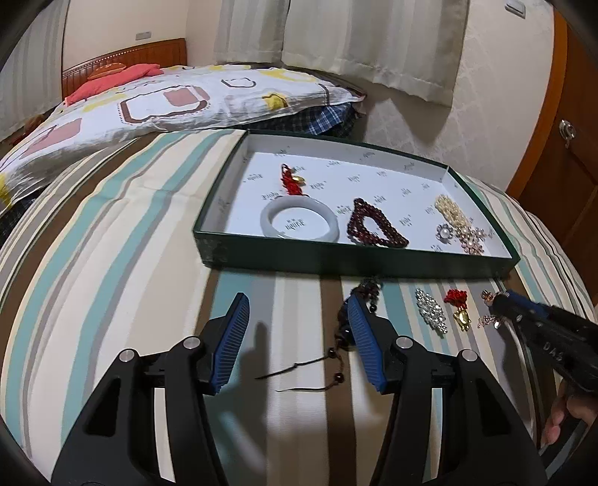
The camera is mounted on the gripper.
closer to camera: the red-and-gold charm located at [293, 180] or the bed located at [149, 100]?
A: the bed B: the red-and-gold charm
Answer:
B: the red-and-gold charm
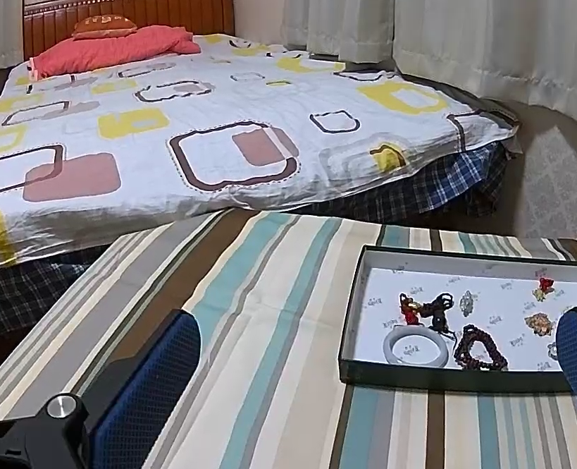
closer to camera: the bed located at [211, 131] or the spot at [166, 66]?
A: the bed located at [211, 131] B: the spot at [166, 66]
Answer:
A: the bed located at [211, 131]
